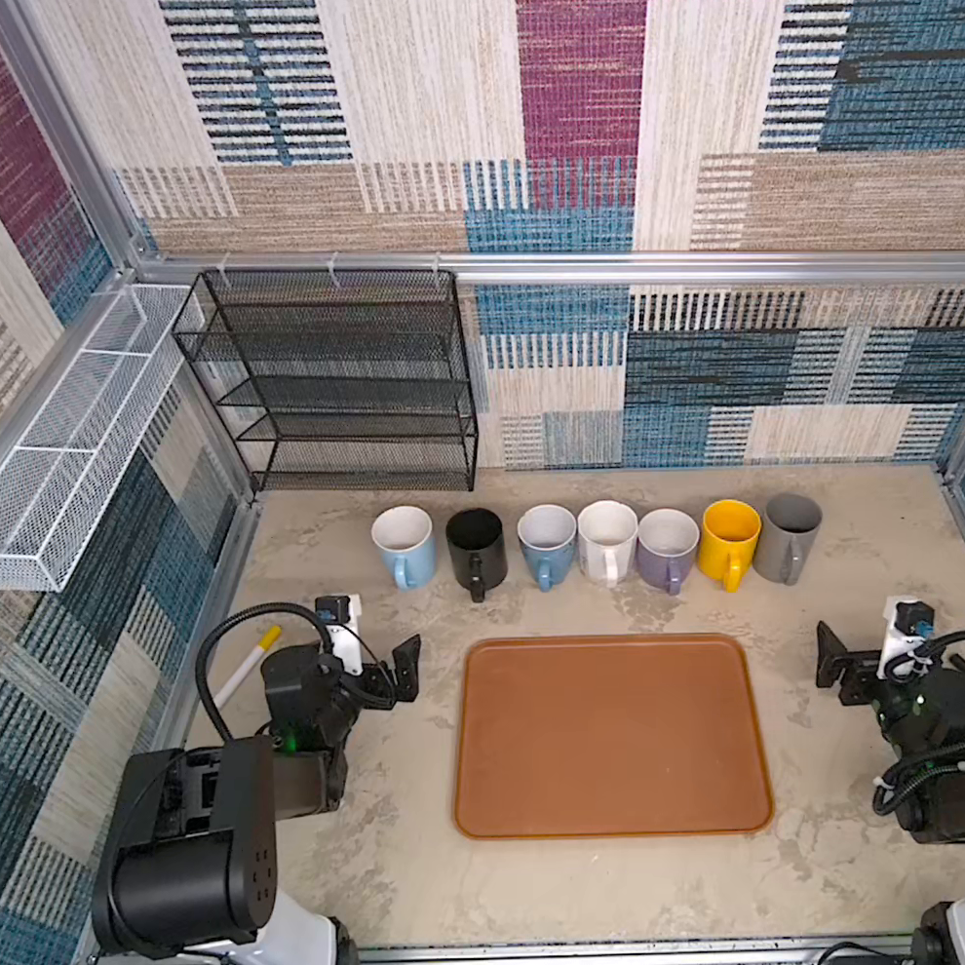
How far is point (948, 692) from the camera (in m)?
0.72
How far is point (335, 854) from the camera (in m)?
0.85
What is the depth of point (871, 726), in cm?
94.8
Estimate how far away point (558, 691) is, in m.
0.97
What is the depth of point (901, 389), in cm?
116.1
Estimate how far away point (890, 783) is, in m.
0.74
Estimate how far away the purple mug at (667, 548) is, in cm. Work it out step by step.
Opposite edges: (663, 589), (671, 508)
Real size ≈ 11.8 cm
Apparent size = √((671 - 663)² + (589 - 508)²) = 81 px
Focal length ≈ 740 px
Depth = focal length × real size / apparent size = 740 × 11.8 / 81 = 107.8 cm
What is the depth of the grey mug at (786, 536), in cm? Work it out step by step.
Opposite edges: (773, 581), (800, 492)
Real size ≈ 13.4 cm
Apparent size = √((800 - 773)² + (581 - 492)²) = 93 px
Depth = focal length × real size / apparent size = 740 × 13.4 / 93 = 106.6 cm
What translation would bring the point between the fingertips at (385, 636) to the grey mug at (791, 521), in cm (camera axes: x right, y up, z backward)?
54.1, 15.0, -6.8
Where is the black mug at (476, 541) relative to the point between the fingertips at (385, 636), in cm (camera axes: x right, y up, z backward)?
10.6, 12.3, -7.8
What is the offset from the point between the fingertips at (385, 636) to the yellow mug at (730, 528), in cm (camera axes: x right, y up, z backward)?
47.0, 14.2, -13.0
